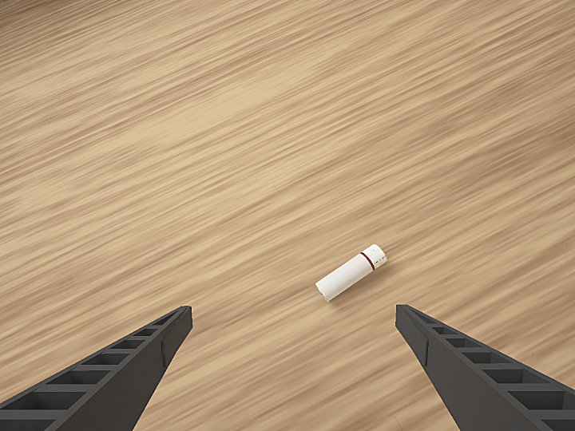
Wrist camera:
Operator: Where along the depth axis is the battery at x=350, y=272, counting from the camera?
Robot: 6.8 inches.
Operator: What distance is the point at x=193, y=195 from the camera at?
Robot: 9.0 inches.
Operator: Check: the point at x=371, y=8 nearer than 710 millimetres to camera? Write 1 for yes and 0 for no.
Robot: 1
